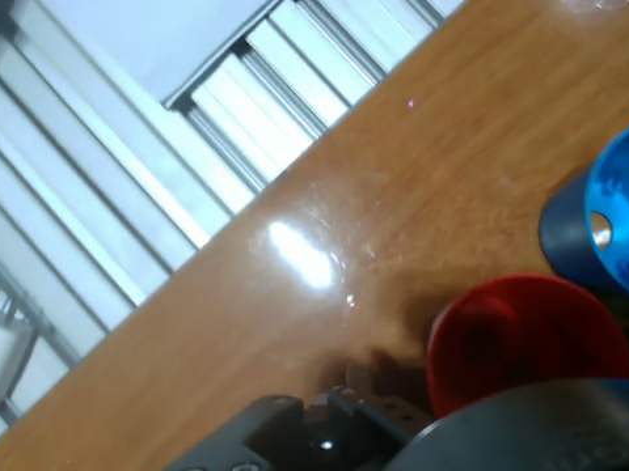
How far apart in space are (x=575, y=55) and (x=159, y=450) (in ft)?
1.02

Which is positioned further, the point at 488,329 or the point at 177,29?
the point at 177,29

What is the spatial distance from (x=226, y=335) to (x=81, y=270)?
89 millimetres

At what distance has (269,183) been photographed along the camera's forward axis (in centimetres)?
32.9

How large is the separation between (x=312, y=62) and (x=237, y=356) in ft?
0.56

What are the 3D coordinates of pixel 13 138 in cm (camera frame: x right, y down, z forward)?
(-17.0, -5.5, 34.4)

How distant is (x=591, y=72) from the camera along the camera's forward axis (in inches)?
12.72

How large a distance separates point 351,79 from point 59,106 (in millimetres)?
166

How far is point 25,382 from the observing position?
12.99 inches

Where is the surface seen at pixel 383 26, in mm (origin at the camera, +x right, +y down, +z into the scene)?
(39, -118, 335)

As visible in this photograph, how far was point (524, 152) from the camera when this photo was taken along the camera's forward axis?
0.32m

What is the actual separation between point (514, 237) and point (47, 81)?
276 millimetres

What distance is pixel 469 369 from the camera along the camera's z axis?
31.0cm

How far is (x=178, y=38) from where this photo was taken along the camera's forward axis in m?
0.33

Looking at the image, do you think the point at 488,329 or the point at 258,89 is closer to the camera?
the point at 488,329

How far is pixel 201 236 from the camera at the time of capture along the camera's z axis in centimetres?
33.1

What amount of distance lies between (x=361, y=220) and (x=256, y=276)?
0.07 m

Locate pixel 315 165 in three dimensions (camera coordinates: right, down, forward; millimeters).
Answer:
(0, -39, 328)

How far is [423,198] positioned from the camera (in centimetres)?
32.3

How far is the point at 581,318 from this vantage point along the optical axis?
0.792ft
